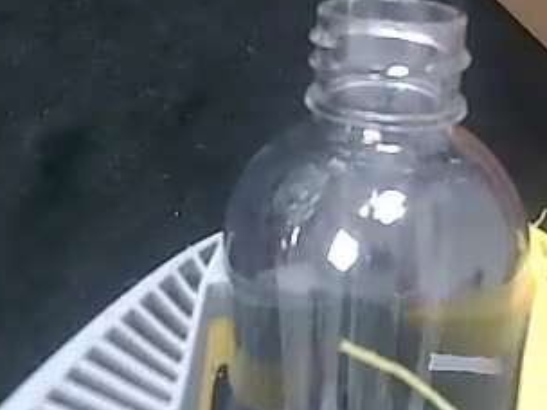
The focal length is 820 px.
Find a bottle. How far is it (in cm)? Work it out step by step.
Location: (376, 227)
Endpoints: (232, 290), (529, 294)
Span in pixels = √((529 − 232)² + (294 − 290)²) = 297 px
Actual span ≈ 4.0 cm
Distance from the camera = focal length × actual span / span in pixels = 820 × 4.0 / 297 = 11.0 cm
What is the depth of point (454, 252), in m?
0.10
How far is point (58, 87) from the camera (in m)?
0.19
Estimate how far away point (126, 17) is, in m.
0.20
